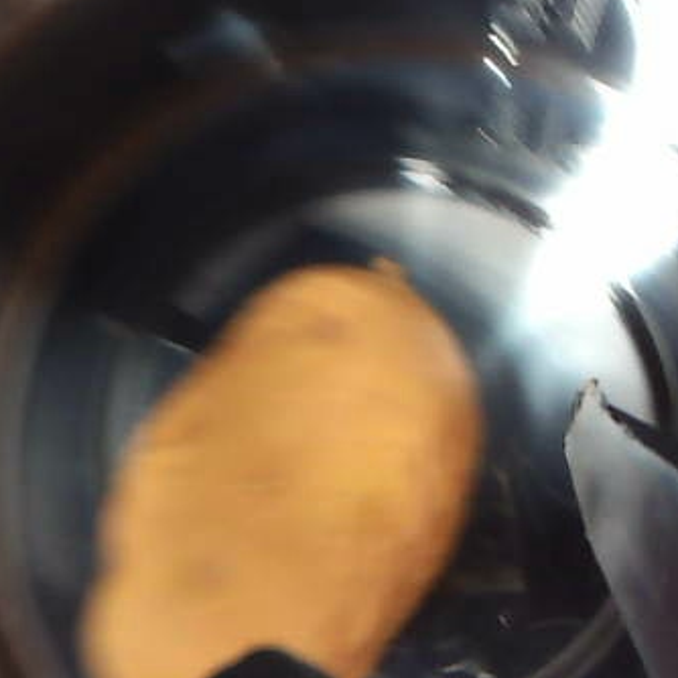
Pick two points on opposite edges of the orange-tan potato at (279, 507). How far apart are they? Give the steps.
Physical size ≈ 5.7 cm
Endpoints: (148, 417), (418, 603)
Size in pixels = √((418 − 148)² + (603 − 417)²) = 328 px
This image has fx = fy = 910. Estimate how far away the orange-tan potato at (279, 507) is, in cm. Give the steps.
Distance = focal length × physical size ÷ size in pixels = 910 × 5.7 ÷ 328 = 15.8 cm
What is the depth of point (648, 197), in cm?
20.0
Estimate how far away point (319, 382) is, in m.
0.16
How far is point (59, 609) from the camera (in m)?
0.20
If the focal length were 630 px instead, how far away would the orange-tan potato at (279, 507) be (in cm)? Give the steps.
Distance = focal length × physical size ÷ size in pixels = 630 × 5.7 ÷ 328 = 10.9 cm
